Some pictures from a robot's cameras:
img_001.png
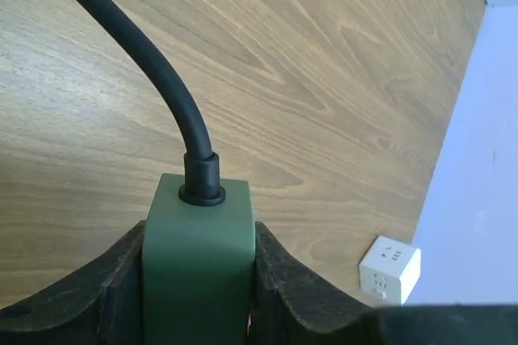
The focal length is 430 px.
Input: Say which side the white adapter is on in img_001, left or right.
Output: right
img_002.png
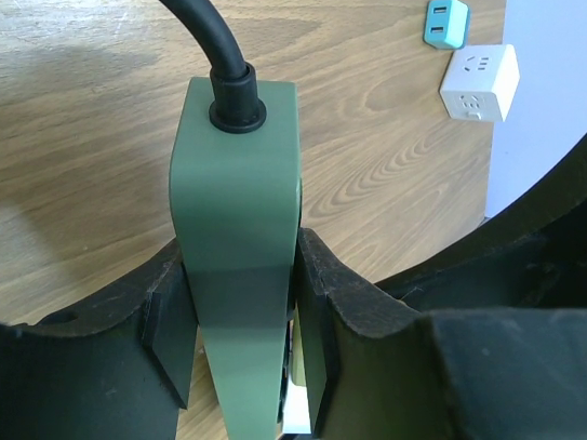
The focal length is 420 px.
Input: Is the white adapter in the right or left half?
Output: right
